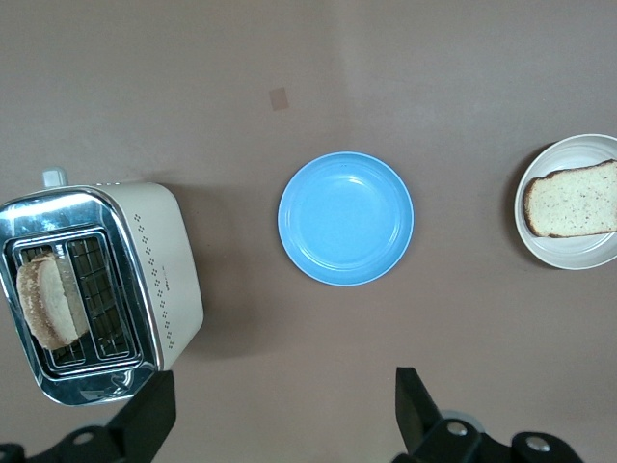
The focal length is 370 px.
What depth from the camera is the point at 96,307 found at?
42.0 centimetres

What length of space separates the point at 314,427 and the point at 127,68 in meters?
0.64

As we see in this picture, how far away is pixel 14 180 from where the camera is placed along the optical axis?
1.871ft

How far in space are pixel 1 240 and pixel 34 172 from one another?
0.22 metres

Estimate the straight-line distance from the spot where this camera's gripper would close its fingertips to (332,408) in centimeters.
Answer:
52.1

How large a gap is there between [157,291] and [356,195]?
304 mm

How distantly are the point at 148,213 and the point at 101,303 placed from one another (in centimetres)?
11.7

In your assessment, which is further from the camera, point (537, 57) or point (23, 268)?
point (537, 57)

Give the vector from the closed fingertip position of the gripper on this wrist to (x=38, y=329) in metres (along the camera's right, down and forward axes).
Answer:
(-0.263, 0.032, 0.206)

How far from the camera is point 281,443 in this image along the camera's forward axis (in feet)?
2.11

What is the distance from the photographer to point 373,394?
0.62 metres

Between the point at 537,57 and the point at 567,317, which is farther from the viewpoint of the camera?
the point at 567,317

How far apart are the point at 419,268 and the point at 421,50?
32.2cm

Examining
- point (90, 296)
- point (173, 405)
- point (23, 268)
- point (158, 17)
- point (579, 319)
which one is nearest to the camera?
point (173, 405)

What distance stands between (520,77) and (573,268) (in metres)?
0.29

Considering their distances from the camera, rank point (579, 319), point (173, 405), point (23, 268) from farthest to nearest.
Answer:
point (579, 319), point (23, 268), point (173, 405)

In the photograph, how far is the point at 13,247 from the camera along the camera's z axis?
401mm

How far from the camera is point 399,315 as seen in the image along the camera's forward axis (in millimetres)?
600

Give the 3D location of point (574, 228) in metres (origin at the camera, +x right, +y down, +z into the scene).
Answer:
(0.392, -0.011, 0.553)

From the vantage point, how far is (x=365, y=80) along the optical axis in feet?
1.77

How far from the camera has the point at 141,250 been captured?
42.0 cm

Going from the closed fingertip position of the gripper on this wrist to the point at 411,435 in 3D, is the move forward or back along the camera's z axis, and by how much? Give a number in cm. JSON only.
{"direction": "back", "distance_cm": 3.9}

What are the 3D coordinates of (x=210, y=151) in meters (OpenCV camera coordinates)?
(-0.151, -0.125, 0.559)

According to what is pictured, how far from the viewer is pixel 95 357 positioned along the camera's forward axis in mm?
425

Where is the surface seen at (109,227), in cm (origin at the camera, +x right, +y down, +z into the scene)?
(-21.5, -0.9, 39.5)

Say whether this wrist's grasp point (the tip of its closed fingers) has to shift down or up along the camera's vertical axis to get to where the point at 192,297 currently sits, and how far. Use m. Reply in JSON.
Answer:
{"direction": "down", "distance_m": 0.028}

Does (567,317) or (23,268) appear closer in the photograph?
(23,268)
